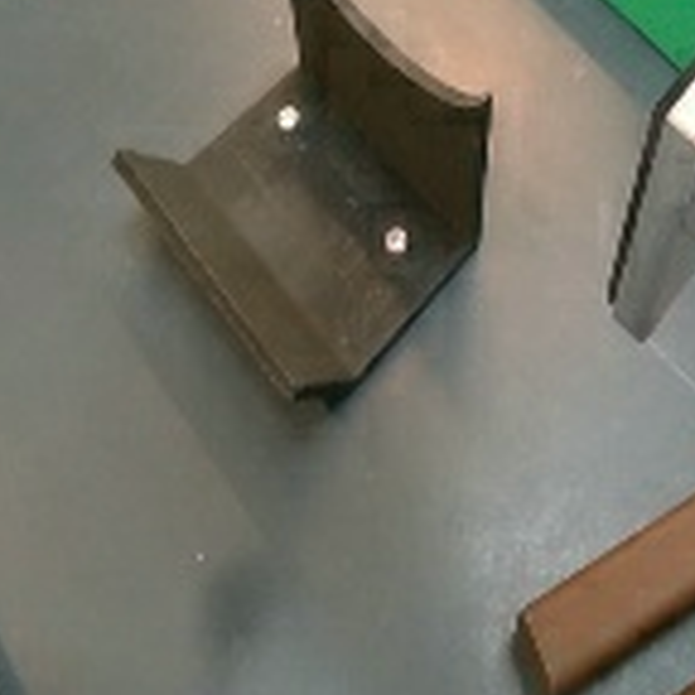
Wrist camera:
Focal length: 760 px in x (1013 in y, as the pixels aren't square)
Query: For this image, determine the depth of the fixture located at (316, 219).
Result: About 34.3 centimetres.
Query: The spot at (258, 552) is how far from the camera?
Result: It's about 29.7 centimetres away.
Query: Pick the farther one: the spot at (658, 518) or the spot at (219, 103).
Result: The spot at (219, 103) is the more distant one.
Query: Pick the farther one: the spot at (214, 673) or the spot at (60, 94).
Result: The spot at (60, 94) is the more distant one.
